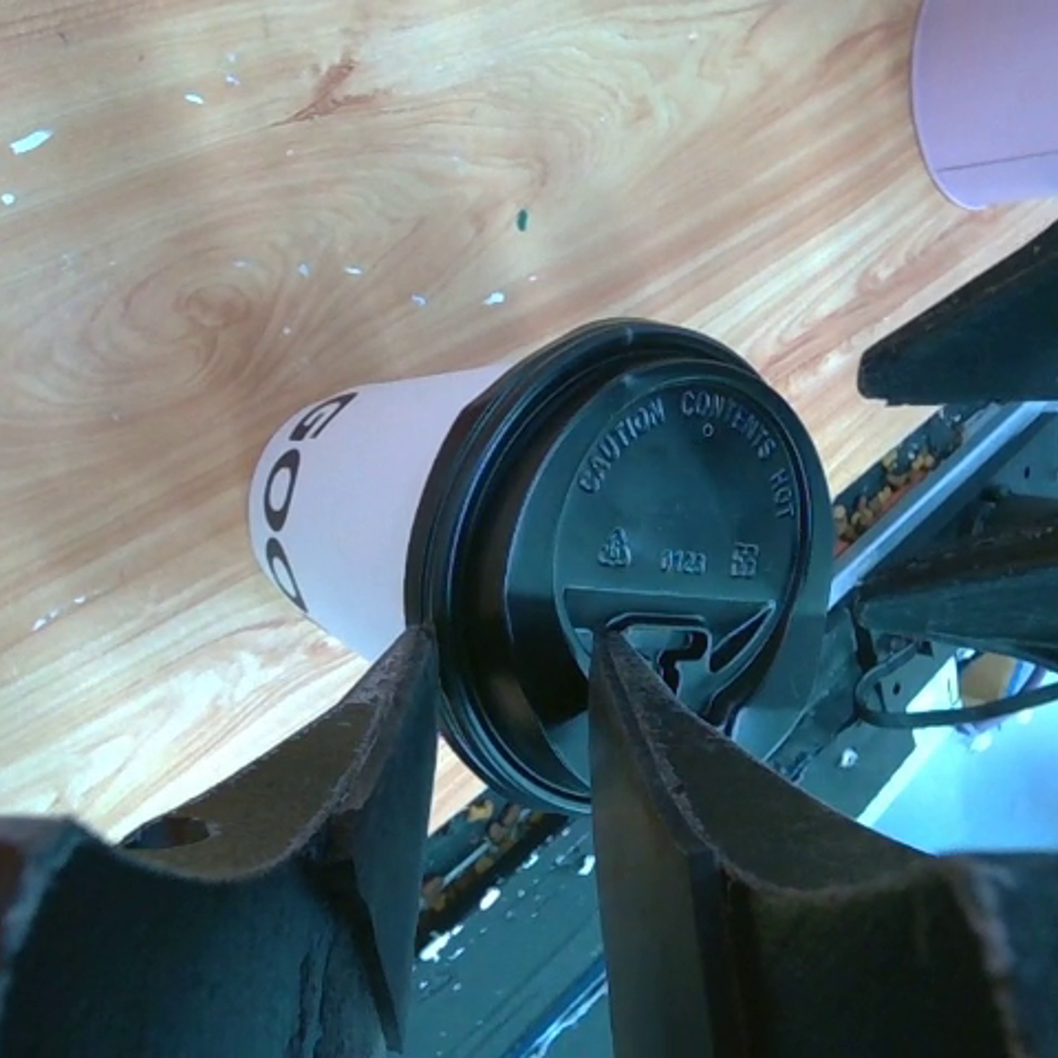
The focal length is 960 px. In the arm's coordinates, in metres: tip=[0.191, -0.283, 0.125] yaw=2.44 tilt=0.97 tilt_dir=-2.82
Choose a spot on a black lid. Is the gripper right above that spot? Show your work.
Black lid: pixel (624, 505)
Where the gripper would land: (512, 649)
Offset right in the image ≈ 0.019 m
Offset up in the image ≈ 0.023 m
Image right, in the arm's axes = (cos(yaw), sin(yaw)) = (cos(2.44), sin(2.44)) = (-0.764, 0.645)
Image up, in the arm's axes = (-sin(yaw), cos(yaw)) = (-0.645, -0.764)
Move = offset right * image right + offset up * image up = 0.019 * (-0.764, 0.645) + 0.023 * (-0.645, -0.764) = (-0.029, -0.005) m
New position = tip + move = (0.191, -0.283) + (-0.029, -0.005) = (0.162, -0.288) m
Distance to move = sqrt((-0.029)^2 + (-0.005)^2) = 0.029 m
Lined up (within 0.02 m)? 0.029 >= 0.02, so no
